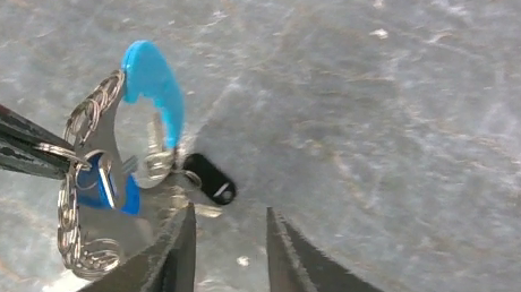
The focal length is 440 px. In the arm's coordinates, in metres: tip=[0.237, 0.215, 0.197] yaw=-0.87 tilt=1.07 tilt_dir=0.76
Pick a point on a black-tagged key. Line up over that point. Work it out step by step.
Black-tagged key: pixel (214, 183)
Going straight down, the gripper lands at: (260, 234)
Error right in the image ≈ -0.034 m
Error up in the image ≈ 0.038 m
Image right, in the arm's axes = (cos(yaw), sin(yaw)) = (cos(-0.87), sin(-0.87)) = (0.645, -0.764)
Image up, in the arm's axes = (-sin(yaw), cos(yaw)) = (0.764, 0.645)
Move = error right * image right + error up * image up = -0.034 * (0.645, -0.764) + 0.038 * (0.764, 0.645) = (0.007, 0.050) m
Target = tip + move = (0.237, 0.215) + (0.007, 0.050) = (0.244, 0.265) m
Distance to move = sqrt(0.007^2 + 0.050^2) = 0.050 m
Lined up to begin with (within 0.02 m)? 0.050 >= 0.02, so no
